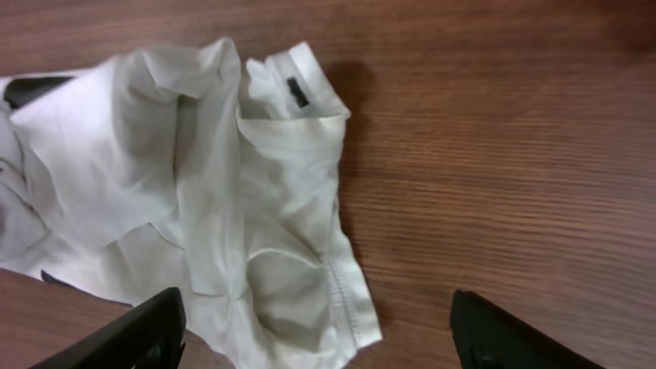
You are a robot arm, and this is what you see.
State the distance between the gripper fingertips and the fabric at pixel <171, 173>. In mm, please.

111

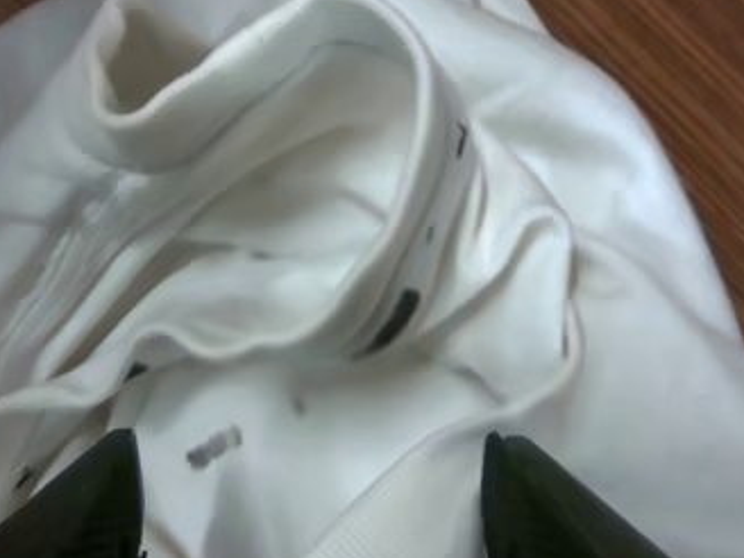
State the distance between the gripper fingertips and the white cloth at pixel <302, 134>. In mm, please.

45

